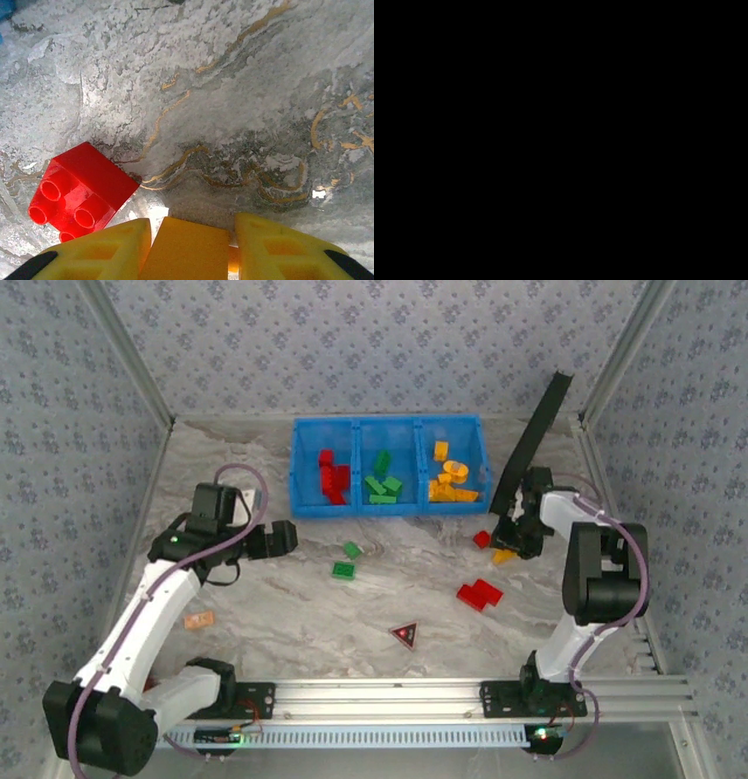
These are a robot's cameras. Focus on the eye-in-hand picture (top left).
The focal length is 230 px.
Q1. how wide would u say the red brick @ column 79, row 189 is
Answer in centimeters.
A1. approximately 3.2 cm

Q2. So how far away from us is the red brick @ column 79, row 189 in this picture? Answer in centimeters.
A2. approximately 8.7 cm

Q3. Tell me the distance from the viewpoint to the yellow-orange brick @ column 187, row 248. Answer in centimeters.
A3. approximately 8.7 cm

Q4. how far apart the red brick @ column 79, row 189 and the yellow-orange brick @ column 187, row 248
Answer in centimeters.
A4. approximately 4.7 cm

